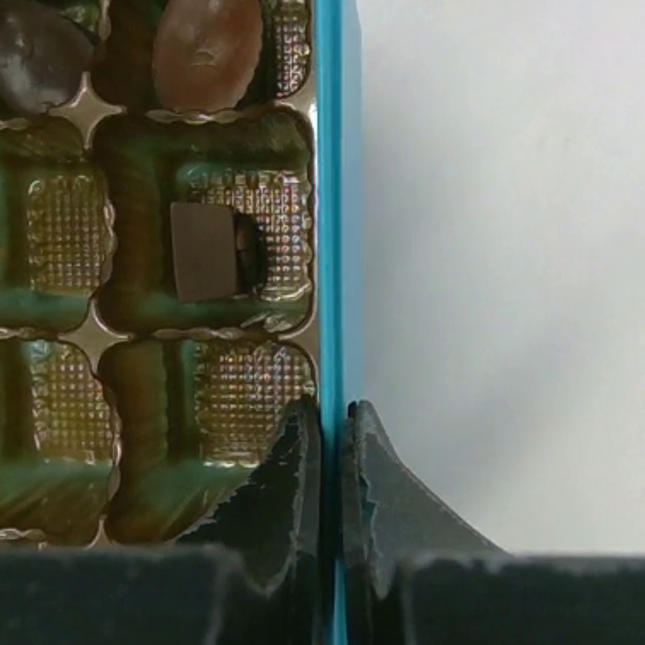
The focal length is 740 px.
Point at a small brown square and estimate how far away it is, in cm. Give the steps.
Position in the image: (203, 222)
Edges: (202, 204), (208, 299)
Span in the image = sqrt((208 - 202)^2 + (299 - 204)^2) = 95 px
Actual span: about 2.5 cm
Depth = focal length * actual span / span in the image = 740 * 2.5 / 95 = 19.5 cm
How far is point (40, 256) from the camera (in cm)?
19.7
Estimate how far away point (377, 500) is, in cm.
9.2
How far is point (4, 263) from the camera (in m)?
0.194
